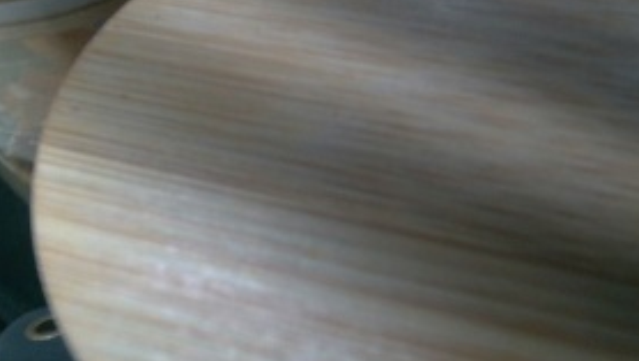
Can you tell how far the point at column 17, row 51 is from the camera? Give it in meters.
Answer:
Roughly 0.084 m.
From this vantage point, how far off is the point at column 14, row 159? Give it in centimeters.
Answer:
Maybe 10.8 cm.
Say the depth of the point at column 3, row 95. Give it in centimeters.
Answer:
Its depth is about 9.3 cm.
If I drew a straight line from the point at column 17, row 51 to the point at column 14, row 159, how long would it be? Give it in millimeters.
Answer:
Roughly 33 mm in a straight line.
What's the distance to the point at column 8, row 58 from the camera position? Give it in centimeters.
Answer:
It's about 8.5 cm away.
